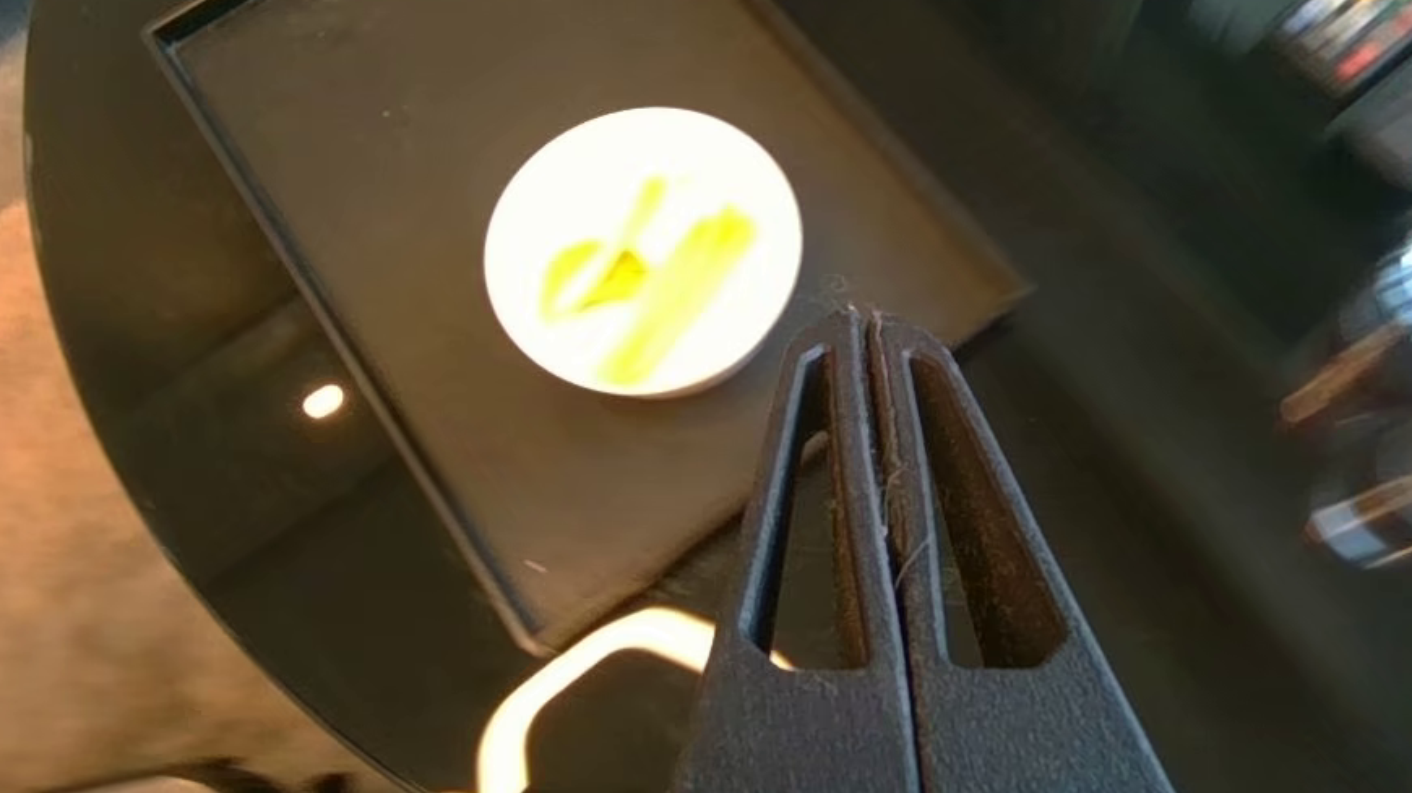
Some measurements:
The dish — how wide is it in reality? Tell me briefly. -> About 0.13m across.
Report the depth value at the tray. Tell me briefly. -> The tray sits about 0.50m away.
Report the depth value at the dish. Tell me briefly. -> It's about 0.45m away.
